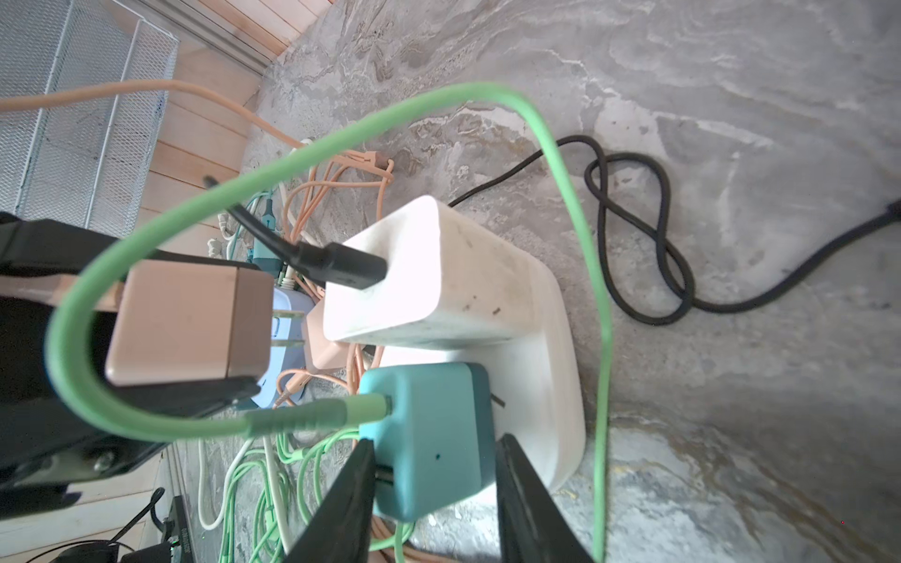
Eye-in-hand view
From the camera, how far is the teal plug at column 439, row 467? 0.091 m
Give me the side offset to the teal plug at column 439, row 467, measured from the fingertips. Right 0.004 m
